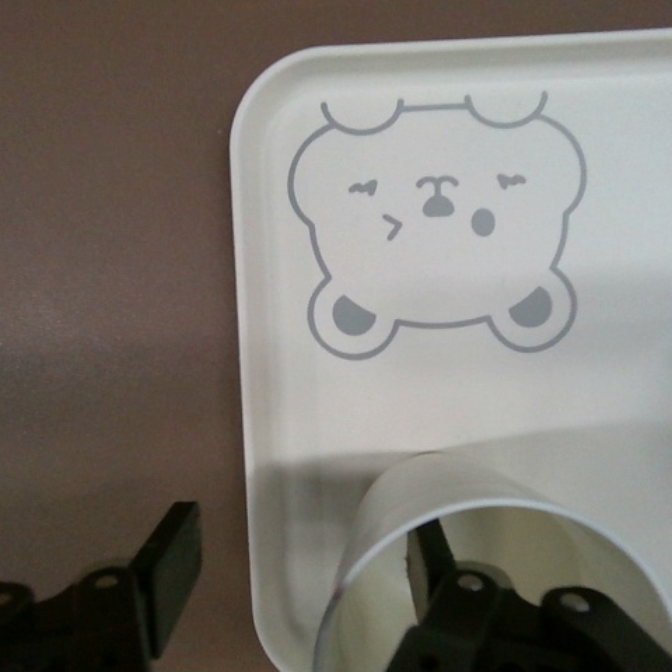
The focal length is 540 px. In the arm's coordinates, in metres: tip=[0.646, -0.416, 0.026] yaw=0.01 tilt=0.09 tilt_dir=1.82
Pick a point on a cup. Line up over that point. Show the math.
Cup: at (497, 524)
Spot straight below the gripper: (309, 516)
Offset right in the image ≈ 0.067 m
Offset up in the image ≈ -0.003 m
Image right, in the arm's axes = (cos(yaw), sin(yaw)) = (cos(0.01), sin(0.01)) = (1.000, 0.010)
Image up, in the arm's axes = (-sin(yaw), cos(yaw)) = (-0.010, 1.000)
Move = offset right · image right + offset up · image up = 0.067 · (1.000, 0.010) + (-0.003) · (-0.010, 1.000) = (0.067, -0.002) m
Target = tip + move = (0.646, -0.416) + (0.067, -0.002) = (0.713, -0.418) m
Distance to move = √(0.067² + (-0.002)²) = 0.067 m
Already lined up (within 0.02 m)? 0.067 ≥ 0.02, so no
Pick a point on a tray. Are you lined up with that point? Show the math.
Tray: at (507, 244)
Spot straight below the gripper: (309, 516)
Offset right in the image ≈ 0.072 m
Offset up in the image ≈ 0.095 m
Image right, in the arm's axes = (cos(yaw), sin(yaw)) = (cos(0.01), sin(0.01)) = (1.000, 0.010)
Image up, in the arm's axes = (-sin(yaw), cos(yaw)) = (-0.010, 1.000)
Move = offset right · image right + offset up · image up = 0.072 · (1.000, 0.010) + 0.095 · (-0.010, 1.000) = (0.071, 0.096) m
Target = tip + move = (0.646, -0.416) + (0.071, 0.096) = (0.717, -0.320) m
Distance to move = √(0.071² + 0.096²) = 0.119 m
Lined up (within 0.02 m)? 0.119 ≥ 0.02, so no
